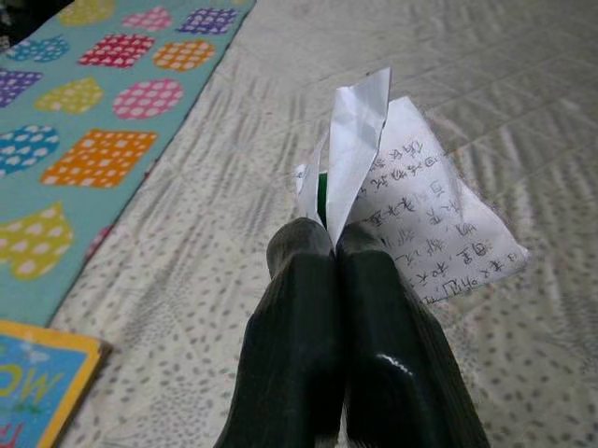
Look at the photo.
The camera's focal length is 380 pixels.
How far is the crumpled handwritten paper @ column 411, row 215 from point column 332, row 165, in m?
approx 0.033 m
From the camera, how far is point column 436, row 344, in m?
About 0.064 m.
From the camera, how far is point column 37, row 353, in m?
Approximately 0.376 m.
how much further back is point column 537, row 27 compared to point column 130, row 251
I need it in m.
Close to 0.376 m.
